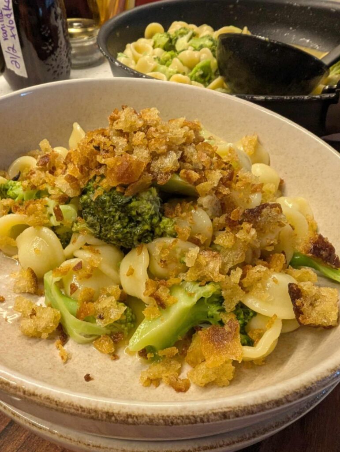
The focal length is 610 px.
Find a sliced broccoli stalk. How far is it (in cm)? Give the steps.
Pixel: (180, 316)
Opposite edges: (130, 350), (220, 288)
Size in the image = sqrt((220 - 130)^2 + (350 - 288)^2) = 109 px
Physical size: about 4.2 cm
Distance = focal length * physical size / size in the image = 610 * 4.2 / 109 = 23.5 cm
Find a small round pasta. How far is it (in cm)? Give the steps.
Pixel: (135, 273)
Opposite edges: (135, 248), (135, 296)
Size in the image = 296 - 248 = 48 px
Physical size: about 2.0 cm
Distance = focal length * physical size / size in the image = 610 * 2.0 / 48 = 25.4 cm
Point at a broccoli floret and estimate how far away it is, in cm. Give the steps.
Pixel: (123, 216)
Opposite edges: (81, 210), (173, 224)
Size in the image = sqrt((173 - 81)^2 + (224 - 210)^2) = 93 px
Physical size: about 3.8 cm
Distance = focal length * physical size / size in the image = 610 * 3.8 / 93 = 24.9 cm
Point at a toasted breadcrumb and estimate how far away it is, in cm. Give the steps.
Pixel: (314, 304)
Opposite edges: (288, 286), (337, 320)
Size in the image = sqrt((337 - 288)^2 + (320 - 286)^2) = 60 px
Physical size: about 2.4 cm
Distance = focal length * physical size / size in the image = 610 * 2.4 / 60 = 24.4 cm
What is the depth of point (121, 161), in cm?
24.6
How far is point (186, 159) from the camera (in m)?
0.262
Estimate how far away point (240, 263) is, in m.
0.254
